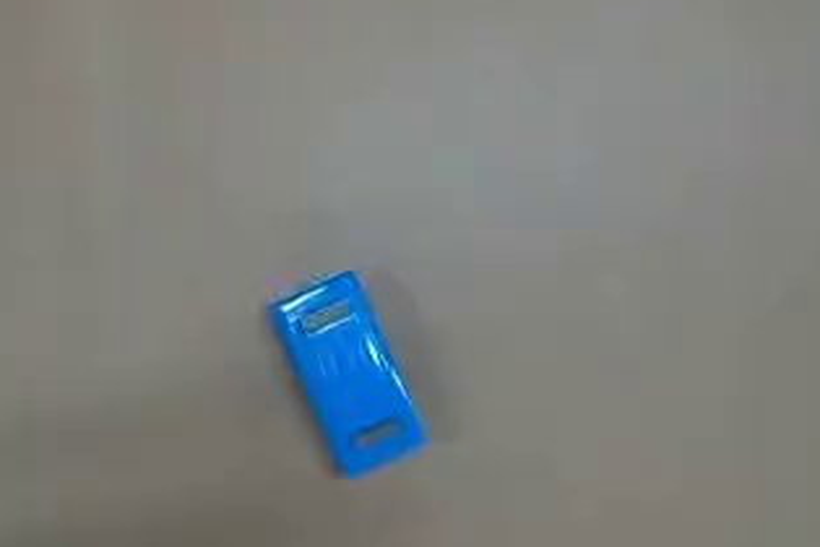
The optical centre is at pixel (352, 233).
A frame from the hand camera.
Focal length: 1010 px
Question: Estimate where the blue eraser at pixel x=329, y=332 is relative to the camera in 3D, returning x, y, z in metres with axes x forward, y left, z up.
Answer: (0.564, 0.013, -0.055)

